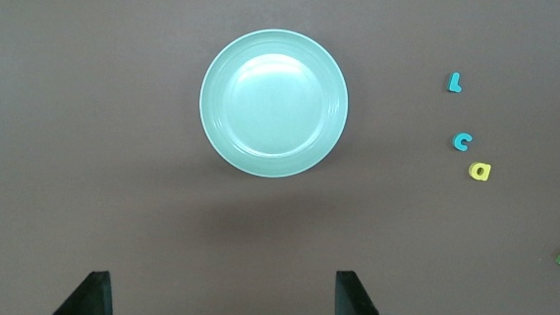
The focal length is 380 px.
For alignment with the green plate at 272,94, would you move the gripper left or right?
right
How far is the green plate at 272,94 from me, looking through this camera in centimetres?
52.2
How far should the fingers shift up or down, in the wrist frame, to be in line with the green plate at 272,94 in centimetres? Use signs: + is up.
8.7
